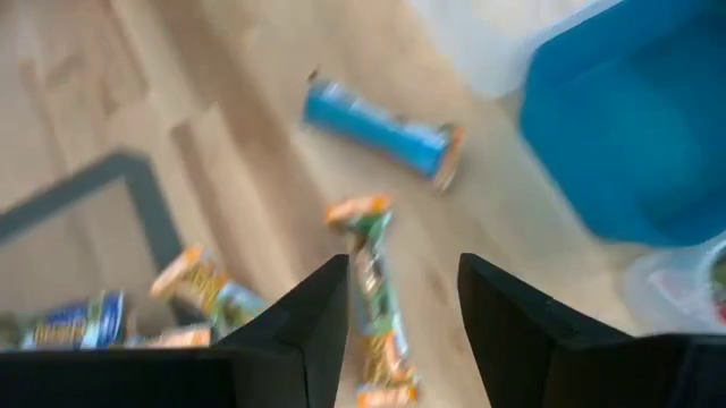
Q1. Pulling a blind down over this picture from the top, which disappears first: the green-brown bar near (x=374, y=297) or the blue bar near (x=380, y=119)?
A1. the blue bar

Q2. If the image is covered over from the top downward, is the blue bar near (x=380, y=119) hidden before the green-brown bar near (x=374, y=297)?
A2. yes

